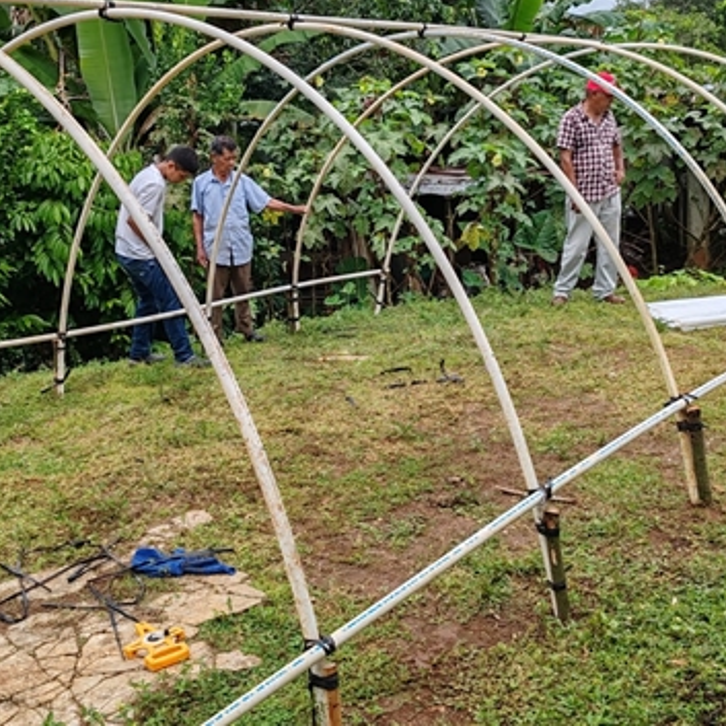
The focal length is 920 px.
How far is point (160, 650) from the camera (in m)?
3.289
